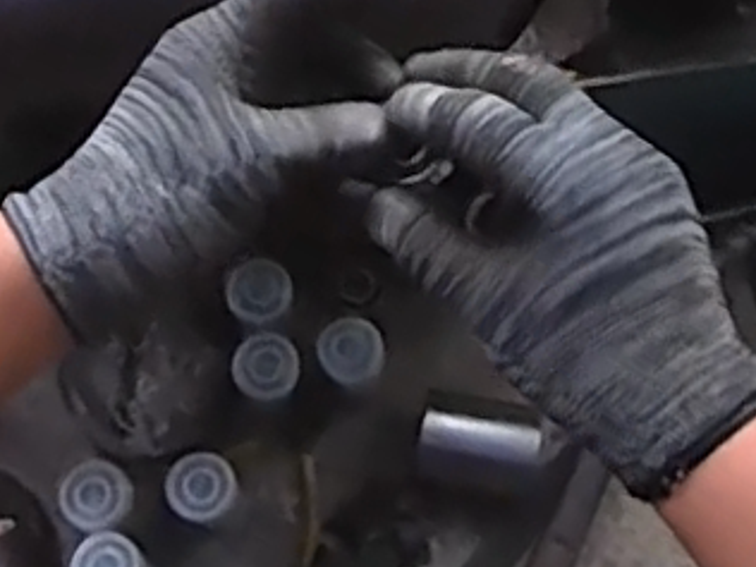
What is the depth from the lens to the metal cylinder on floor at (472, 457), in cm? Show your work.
Opposite edges: (416, 443), (542, 464)
Actual span across the view ≈ 9.1 cm
Span in the image = √((542 − 416)² + (464 − 443)²) = 128 px
Focal length ≈ 1330 px
Distance = focal length × actual span ÷ span in the image = 1330 × 9.1 ÷ 128 = 94.6 cm
